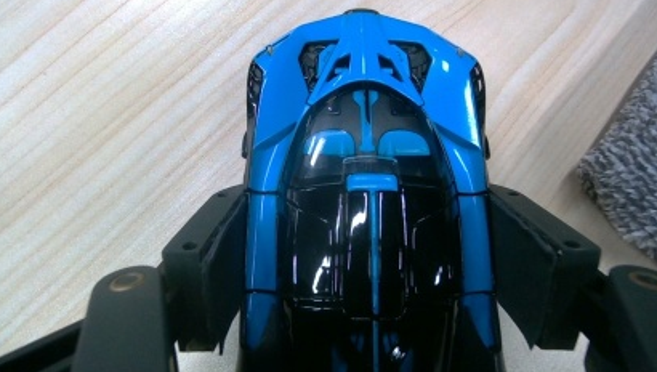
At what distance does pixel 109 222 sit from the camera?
114 mm

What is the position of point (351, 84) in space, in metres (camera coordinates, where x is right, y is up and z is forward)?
(0.006, 0.025, 0.085)

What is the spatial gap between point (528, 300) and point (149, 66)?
0.137 m

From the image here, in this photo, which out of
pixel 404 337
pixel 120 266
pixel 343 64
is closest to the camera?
pixel 404 337

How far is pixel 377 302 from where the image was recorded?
0.224 feet

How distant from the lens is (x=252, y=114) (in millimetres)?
90

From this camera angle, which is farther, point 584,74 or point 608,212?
point 584,74

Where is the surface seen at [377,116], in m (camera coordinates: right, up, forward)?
(0.012, 0.017, 0.083)

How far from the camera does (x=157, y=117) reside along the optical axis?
0.400 feet

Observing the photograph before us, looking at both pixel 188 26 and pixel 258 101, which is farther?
pixel 188 26

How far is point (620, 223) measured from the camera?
0.088 meters

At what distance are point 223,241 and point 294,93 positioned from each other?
0.132 ft

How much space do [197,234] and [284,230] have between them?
0.063ft

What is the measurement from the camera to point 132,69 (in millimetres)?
126

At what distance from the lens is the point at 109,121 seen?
122 mm

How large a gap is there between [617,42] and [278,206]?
0.139m

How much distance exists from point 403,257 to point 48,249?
0.114 metres

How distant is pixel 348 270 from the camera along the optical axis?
0.231 ft

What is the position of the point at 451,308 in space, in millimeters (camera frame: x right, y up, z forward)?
(26, -26, 72)

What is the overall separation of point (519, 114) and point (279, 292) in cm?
10.1

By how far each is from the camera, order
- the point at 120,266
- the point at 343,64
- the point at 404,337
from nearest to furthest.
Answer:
the point at 404,337, the point at 343,64, the point at 120,266

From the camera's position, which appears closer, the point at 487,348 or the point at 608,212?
the point at 487,348

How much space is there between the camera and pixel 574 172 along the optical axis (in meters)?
0.115
